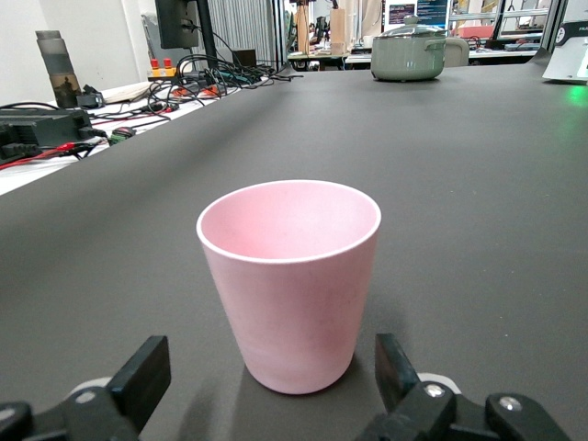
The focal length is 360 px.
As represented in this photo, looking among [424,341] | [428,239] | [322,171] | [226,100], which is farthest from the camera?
[226,100]

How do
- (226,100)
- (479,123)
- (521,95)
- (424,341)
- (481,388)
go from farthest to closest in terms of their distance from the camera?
(226,100) > (521,95) > (479,123) > (424,341) > (481,388)

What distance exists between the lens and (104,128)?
2.580 feet

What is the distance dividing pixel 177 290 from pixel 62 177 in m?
0.350

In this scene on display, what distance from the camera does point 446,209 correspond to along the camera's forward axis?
32.9cm

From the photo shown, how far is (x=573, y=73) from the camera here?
3.083ft

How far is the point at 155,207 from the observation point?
370 millimetres

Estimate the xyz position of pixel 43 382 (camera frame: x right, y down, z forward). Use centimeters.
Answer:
(-12.8, 8.0, 17.9)

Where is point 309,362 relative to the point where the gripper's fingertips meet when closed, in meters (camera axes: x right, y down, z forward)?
(0.016, -0.004, -0.013)

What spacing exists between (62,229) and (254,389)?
0.891ft

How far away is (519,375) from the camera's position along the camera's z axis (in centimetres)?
16.7

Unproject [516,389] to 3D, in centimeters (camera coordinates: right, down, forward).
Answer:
(10.1, 7.5, 16.1)

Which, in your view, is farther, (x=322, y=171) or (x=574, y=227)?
(x=322, y=171)

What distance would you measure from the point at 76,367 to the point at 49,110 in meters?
0.633

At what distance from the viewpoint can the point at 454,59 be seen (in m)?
1.832

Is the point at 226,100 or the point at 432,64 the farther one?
the point at 432,64

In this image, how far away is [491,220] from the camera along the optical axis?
0.999 feet

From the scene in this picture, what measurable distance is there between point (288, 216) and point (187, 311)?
9.4 cm

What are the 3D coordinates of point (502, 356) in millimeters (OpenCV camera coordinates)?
(103, 66, 178)

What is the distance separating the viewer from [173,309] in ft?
0.736

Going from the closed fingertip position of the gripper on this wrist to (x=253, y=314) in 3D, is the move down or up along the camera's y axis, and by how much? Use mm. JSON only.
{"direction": "up", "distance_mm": 28}

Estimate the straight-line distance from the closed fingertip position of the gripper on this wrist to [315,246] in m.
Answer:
0.059

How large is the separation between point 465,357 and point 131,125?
0.824m

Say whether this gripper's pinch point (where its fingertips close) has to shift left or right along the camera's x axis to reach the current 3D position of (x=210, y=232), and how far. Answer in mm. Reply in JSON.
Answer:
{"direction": "left", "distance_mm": 26}

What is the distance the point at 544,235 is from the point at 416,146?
26.7 cm

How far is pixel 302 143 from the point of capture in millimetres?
558

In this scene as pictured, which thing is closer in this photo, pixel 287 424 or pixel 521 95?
pixel 287 424
